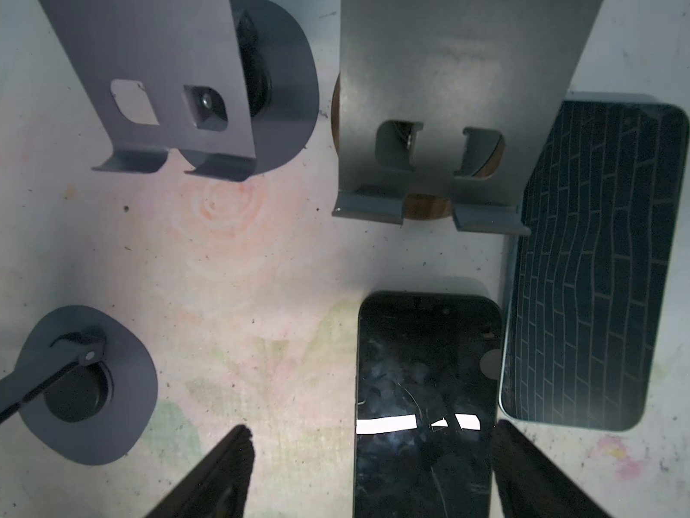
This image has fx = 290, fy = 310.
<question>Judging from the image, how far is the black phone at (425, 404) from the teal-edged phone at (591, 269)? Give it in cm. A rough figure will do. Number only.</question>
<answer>10</answer>
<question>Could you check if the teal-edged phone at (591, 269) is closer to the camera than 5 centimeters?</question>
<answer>no</answer>
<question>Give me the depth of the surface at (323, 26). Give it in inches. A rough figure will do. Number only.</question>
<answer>6</answer>
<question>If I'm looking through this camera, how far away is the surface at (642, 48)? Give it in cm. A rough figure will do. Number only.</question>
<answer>13</answer>
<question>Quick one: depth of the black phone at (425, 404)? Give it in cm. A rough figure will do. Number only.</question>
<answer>15</answer>
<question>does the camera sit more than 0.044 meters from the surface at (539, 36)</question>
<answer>yes</answer>
